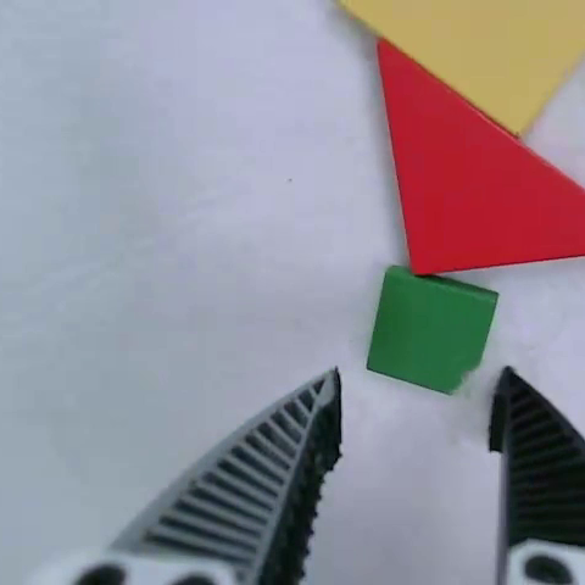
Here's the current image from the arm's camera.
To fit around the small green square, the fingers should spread 3.3 centimeters.
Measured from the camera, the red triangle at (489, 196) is 15.2 centimeters away.
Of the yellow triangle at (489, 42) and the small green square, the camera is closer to the yellow triangle.
